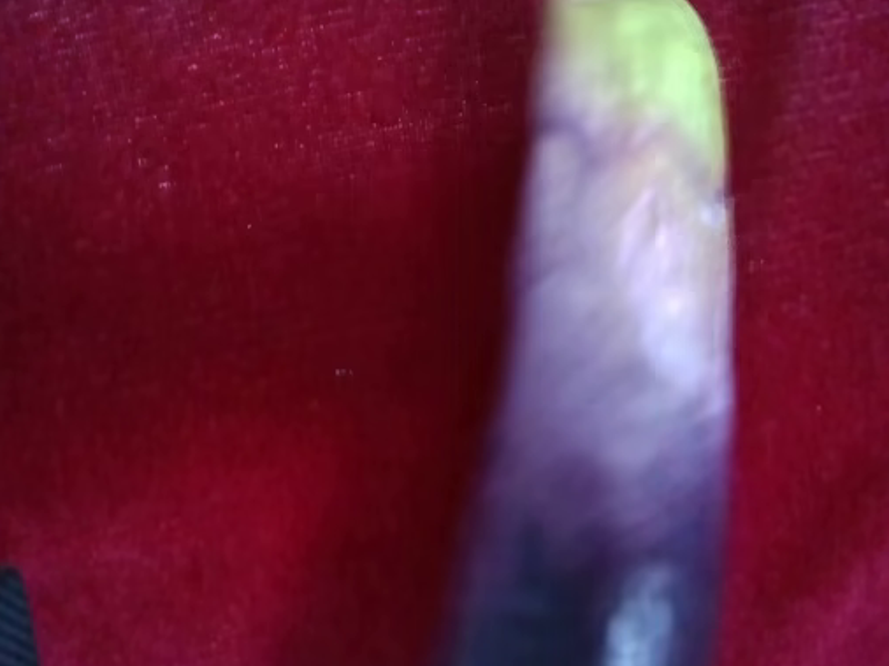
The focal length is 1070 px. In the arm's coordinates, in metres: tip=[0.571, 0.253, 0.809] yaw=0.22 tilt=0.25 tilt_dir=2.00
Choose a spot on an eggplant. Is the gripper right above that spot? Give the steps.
Eggplant: pixel (624, 394)
Going straight down, the gripper lands at: (475, 477)
Error right in the image ≈ 0.023 m
Error up in the image ≈ 0.016 m
Image right, in the arm's axes = (cos(yaw), sin(yaw)) = (cos(0.22), sin(0.22)) = (0.976, 0.218)
Image up, in the arm's axes = (-sin(yaw), cos(yaw)) = (-0.218, 0.976)
Move = error right × image right + error up × image up = 0.023 × (0.976, 0.218) + 0.016 × (-0.218, 0.976) = (0.019, 0.021) m
Goal = tip + move = (0.571, 0.253) + (0.019, 0.021) = (0.590, 0.274) m
Length of the move = √(0.019² + 0.021²) = 0.028 m
Lined up (within 0.02 m)? 0.028 ≥ 0.02, so no
